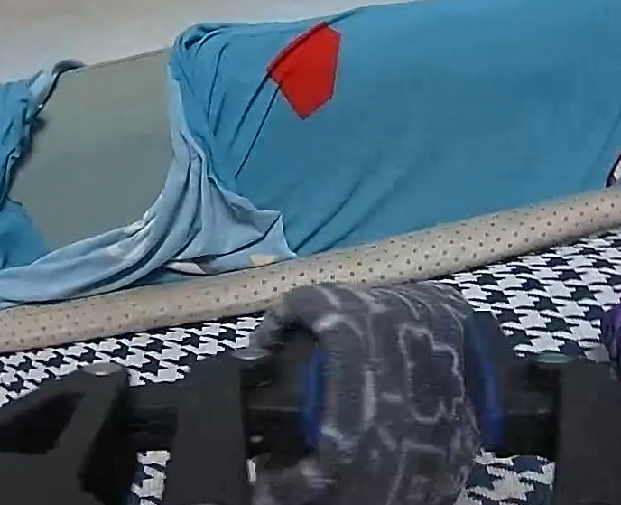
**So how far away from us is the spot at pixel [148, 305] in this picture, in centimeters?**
46.0

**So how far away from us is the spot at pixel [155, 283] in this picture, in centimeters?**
47.3

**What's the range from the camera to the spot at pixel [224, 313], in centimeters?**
45.4

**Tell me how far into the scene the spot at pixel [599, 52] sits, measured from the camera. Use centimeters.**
46.0

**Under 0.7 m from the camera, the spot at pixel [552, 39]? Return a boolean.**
True

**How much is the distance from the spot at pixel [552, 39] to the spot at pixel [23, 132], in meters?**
0.394

